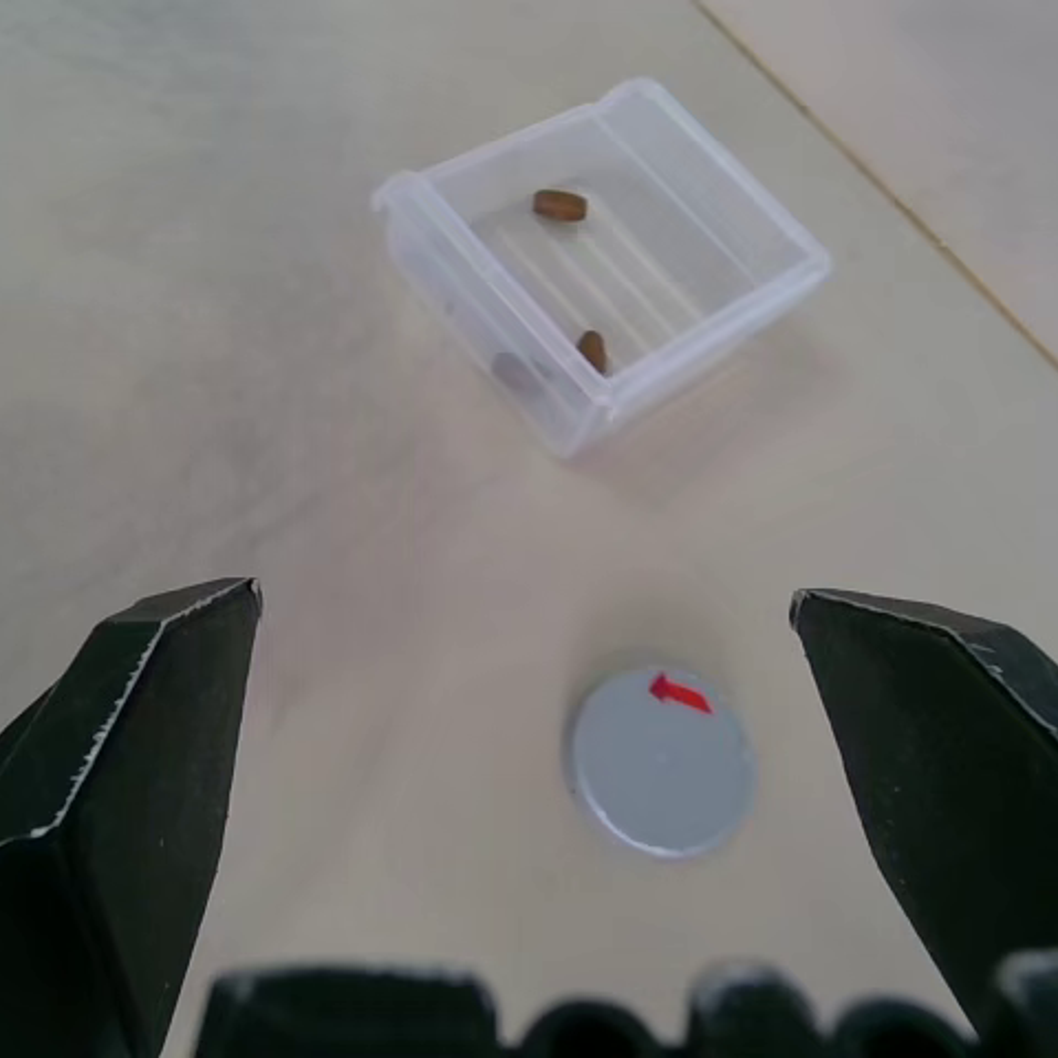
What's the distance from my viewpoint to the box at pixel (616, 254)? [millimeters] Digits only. 307
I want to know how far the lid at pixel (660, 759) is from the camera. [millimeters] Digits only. 226
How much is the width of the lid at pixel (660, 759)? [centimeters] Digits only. 4.9
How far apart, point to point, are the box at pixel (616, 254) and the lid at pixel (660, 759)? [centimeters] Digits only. 17.6
